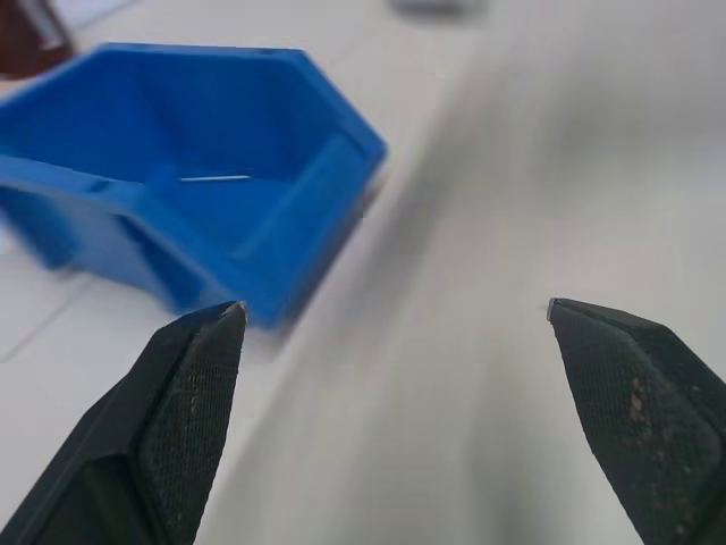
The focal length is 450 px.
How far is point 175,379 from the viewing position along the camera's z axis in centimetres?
6.7

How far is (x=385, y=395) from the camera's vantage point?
17.2cm

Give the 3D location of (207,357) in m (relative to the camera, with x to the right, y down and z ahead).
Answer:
(-0.028, 0.015, 0.079)

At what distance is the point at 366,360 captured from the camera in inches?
7.24

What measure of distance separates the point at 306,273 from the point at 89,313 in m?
0.126

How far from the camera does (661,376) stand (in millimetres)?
66

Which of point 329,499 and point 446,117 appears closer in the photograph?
point 329,499

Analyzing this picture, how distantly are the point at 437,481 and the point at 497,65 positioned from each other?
1.052ft

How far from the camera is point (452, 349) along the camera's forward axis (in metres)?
0.180

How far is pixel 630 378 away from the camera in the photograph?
73mm

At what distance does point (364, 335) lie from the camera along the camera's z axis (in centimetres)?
19.2

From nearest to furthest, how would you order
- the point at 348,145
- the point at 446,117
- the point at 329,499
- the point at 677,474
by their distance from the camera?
1. the point at 677,474
2. the point at 329,499
3. the point at 348,145
4. the point at 446,117

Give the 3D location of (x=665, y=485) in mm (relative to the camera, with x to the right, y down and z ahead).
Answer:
(45, 31, 65)

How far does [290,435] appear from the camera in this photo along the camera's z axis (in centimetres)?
16.6

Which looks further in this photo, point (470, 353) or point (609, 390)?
point (470, 353)

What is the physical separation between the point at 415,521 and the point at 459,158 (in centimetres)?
20.1

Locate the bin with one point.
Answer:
(169,192)

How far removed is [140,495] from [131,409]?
11 mm
